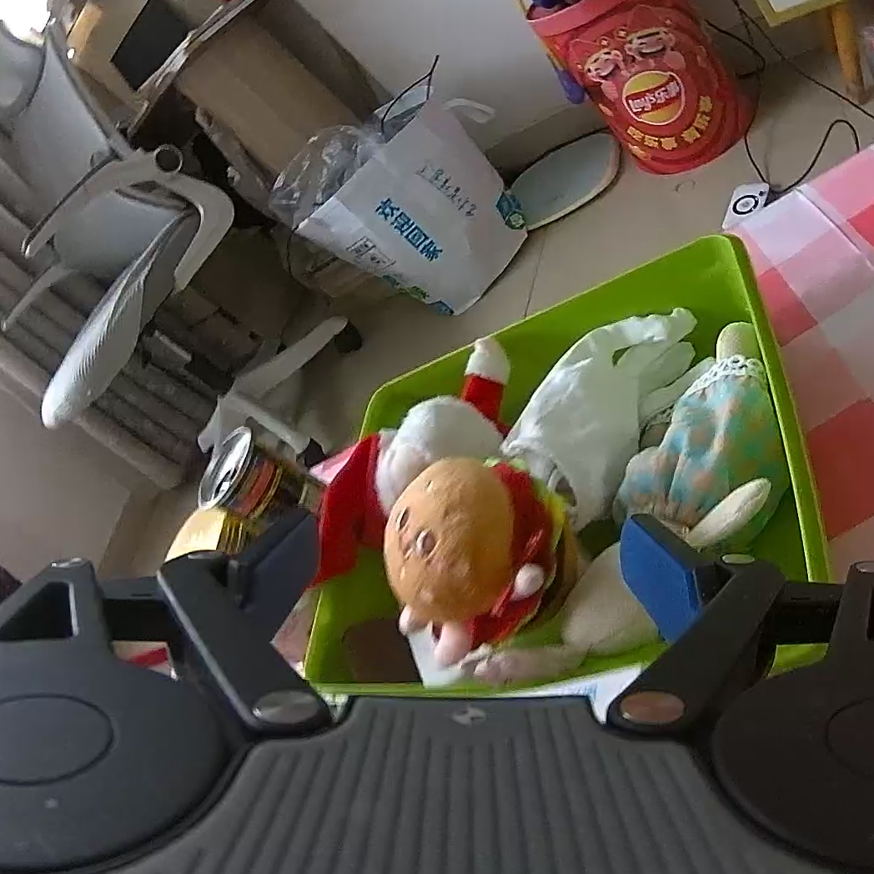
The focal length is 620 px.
[request] Is the statement that the plush hamburger toy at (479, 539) outsizes the red snack bucket at (631, 42) in real life untrue? Answer in JSON.
[reply] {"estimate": "yes"}
[request] If the plush hamburger toy and the red snack bucket at (631, 42) were each laid flat in a case, which would need the longer case, the red snack bucket at (631, 42) or the plush hamburger toy? Answer in JSON.
[reply] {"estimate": "the red snack bucket"}
